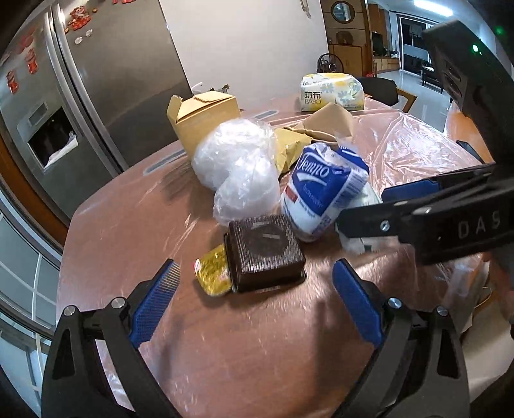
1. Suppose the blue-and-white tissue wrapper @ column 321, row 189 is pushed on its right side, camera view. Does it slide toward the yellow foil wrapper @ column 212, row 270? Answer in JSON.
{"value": "yes"}
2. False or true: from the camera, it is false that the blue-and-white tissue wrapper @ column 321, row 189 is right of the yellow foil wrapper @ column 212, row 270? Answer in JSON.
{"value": "false"}
